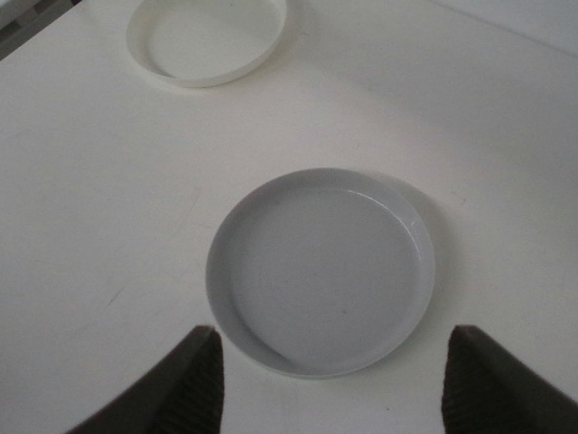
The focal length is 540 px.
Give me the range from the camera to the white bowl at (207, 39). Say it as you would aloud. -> sixty-two centimetres
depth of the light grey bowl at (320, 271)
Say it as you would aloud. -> forty-four centimetres
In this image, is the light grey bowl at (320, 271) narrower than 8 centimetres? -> no
